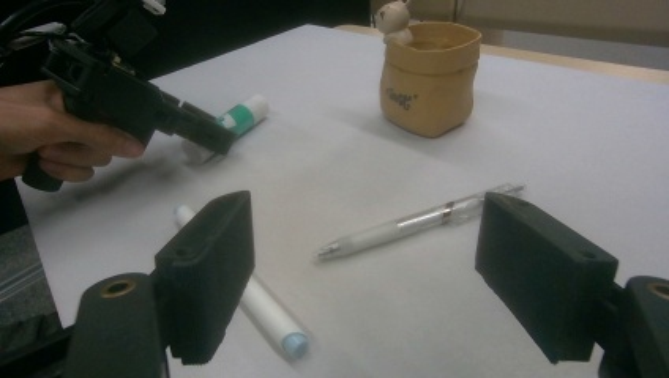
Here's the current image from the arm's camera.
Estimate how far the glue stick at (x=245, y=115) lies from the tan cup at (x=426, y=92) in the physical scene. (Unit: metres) 0.172 m
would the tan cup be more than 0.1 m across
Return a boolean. false
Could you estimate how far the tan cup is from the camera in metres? 0.277 m
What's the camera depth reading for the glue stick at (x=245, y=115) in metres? 0.336 m
